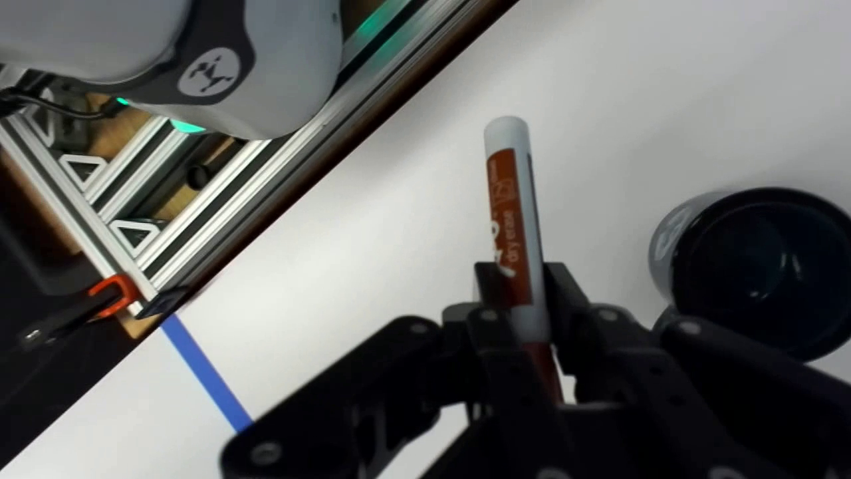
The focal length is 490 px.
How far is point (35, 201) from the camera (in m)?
0.478
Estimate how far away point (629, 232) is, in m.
0.376
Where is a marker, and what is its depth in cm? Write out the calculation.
Location: (515, 231)
Endpoints: (495, 262), (542, 256)
Span in pixels = sqrt((542 - 495)**2 + (262 - 256)**2) = 47 px
Actual span ~ 1.5 cm
Depth = focal length * actual span / span in pixels = 490 * 1.5 / 47 = 15.6 cm
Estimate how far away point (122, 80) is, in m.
0.241
